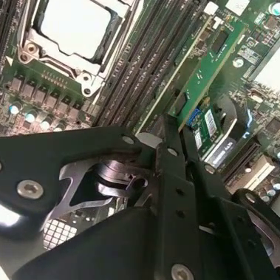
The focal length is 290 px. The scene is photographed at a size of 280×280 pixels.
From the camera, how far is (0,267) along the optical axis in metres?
0.066

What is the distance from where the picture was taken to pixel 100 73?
0.241 m

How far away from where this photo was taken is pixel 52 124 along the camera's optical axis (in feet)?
0.880

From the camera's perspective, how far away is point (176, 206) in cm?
8.6

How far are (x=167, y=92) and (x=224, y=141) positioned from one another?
7.9 cm

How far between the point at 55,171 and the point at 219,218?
0.178 feet

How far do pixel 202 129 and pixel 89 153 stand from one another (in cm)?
12.9

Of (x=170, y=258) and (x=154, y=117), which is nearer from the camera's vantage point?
(x=170, y=258)

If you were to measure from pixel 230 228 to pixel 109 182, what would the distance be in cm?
4.8

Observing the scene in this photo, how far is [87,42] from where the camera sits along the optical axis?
22.4cm

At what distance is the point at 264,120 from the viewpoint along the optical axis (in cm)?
24.9

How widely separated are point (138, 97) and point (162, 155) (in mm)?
135

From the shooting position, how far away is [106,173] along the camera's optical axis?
113 millimetres

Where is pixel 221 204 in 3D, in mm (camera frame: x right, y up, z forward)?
(28, -22, 99)

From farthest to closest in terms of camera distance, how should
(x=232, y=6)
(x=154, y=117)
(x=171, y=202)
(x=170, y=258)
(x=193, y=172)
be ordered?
(x=154, y=117), (x=232, y=6), (x=193, y=172), (x=171, y=202), (x=170, y=258)

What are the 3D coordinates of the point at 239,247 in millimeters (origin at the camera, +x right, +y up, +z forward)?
(28, -30, 80)

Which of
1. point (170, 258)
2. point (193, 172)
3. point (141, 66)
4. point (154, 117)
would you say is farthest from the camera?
point (154, 117)

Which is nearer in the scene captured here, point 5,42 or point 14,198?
point 14,198

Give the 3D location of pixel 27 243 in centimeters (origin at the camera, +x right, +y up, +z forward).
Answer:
(-2.8, -2.6, 7.4)

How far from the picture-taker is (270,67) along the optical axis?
0.214m

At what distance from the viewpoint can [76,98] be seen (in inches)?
10.03

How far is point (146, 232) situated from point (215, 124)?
13.0 cm
